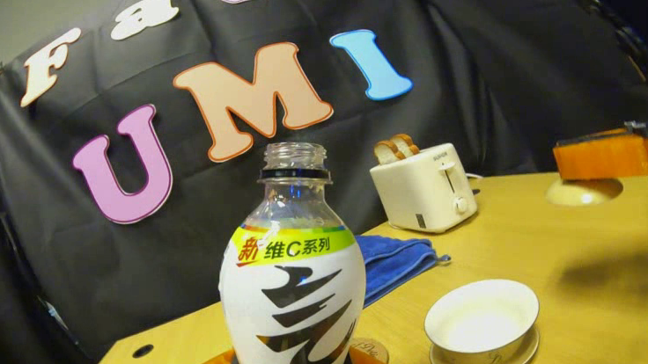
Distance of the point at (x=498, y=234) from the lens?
35.8 centimeters
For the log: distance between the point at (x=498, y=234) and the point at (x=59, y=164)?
94.7 centimeters
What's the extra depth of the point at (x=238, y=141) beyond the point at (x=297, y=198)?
55.7 centimeters
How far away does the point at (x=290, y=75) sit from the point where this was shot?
73.3 centimeters
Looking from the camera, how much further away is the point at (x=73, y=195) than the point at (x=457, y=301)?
32.0 centimeters
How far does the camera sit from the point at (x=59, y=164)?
48.2 centimeters
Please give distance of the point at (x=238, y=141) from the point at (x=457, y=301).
60.7 centimeters
